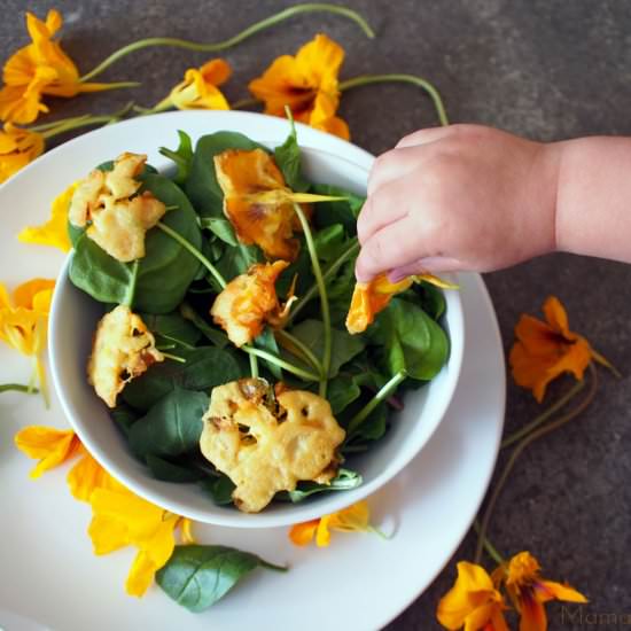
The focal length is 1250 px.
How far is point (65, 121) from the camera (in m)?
0.573
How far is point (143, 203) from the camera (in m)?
0.436
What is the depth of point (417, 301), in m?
0.468
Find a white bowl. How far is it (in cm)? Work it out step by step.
Pixel: (191, 498)
Edge pixels: (56, 384), (459, 367)
Span in pixels = sqrt((459 - 56)^2 + (384 - 367)^2) = 403 px
Real span: about 14.2 cm
Depth = focal length * real span / span in pixels = 1250 * 14.2 / 403 = 44.0 cm
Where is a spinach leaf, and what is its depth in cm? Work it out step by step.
Pixel: (155, 264)
Edge pixels: (94, 298), (195, 218)
Span in pixels = sqrt((195 - 94)^2 + (298 - 218)^2) = 129 px
Real span: about 4.6 cm
Depth = focal length * real span / span in pixels = 1250 * 4.6 / 129 = 44.6 cm
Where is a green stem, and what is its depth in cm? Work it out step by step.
Pixel: (233, 39)
Edge pixels: (82, 78), (355, 12)
Span in pixels = sqrt((355 - 82)^2 + (78 - 12)^2) = 281 px
Real span: about 13.4 cm
Depth = focal length * real span / span in pixels = 1250 * 13.4 / 281 = 59.6 cm
